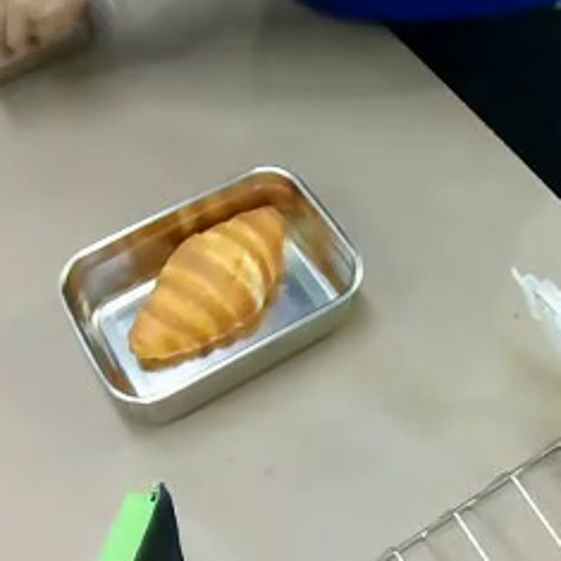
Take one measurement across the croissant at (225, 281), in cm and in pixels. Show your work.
Actual span ≈ 11.3 cm
Endpoints: (134, 322), (283, 257)
Apparent span = √((283 − 134)² + (322 − 257)²) = 163 px
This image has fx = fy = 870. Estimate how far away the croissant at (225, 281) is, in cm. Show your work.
Depth = focal length × actual span / apparent span = 870 × 11.3 / 163 = 60.3 cm
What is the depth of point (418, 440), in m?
0.56
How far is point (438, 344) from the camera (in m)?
0.60
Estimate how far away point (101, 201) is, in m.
0.66
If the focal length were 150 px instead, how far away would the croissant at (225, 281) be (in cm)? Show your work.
Depth = focal length × actual span / apparent span = 150 × 11.3 / 163 = 10.4 cm
